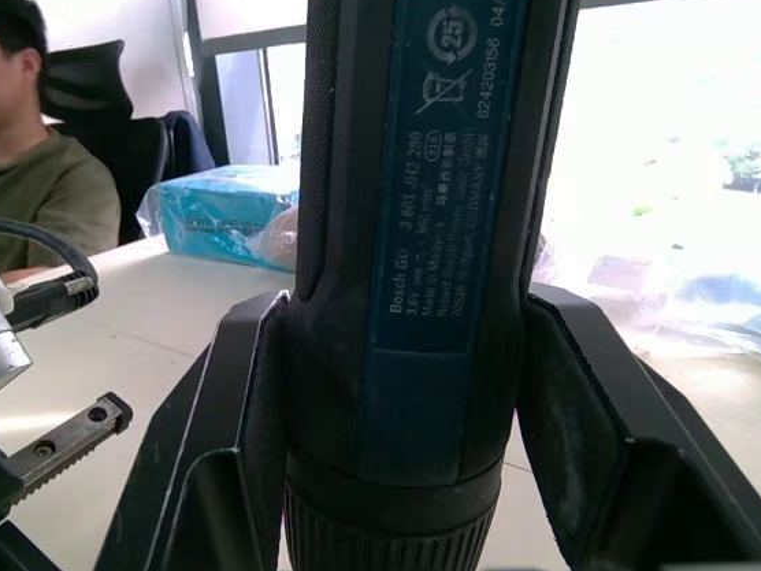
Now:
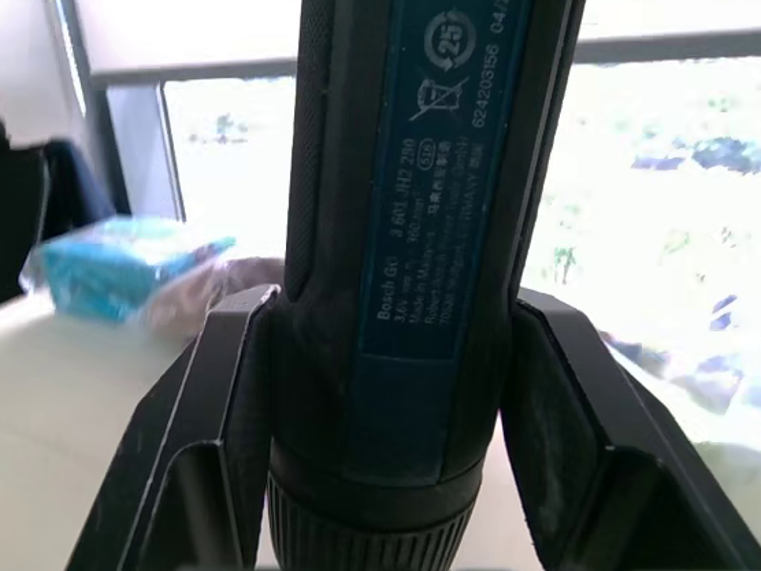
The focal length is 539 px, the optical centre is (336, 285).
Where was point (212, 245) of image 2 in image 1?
hidden
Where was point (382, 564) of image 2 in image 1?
on the gripper
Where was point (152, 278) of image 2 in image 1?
[274, 205]
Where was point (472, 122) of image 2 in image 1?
on the gripper
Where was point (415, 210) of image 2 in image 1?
moved
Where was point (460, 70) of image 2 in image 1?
on the gripper
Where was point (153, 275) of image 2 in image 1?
[276, 202]
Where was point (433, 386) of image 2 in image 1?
on the gripper
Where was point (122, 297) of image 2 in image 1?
[240, 227]
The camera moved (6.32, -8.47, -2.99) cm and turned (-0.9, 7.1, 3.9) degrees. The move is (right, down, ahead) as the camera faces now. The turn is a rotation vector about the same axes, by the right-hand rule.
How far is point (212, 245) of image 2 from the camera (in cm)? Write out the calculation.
Match in image 1: hidden, so can't triangulate
Depth by eye ~ 69.6 cm
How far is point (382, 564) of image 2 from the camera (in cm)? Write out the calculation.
Match in image 1: it moves with the camera, so can't triangulate
Depth by eye ~ 8.5 cm
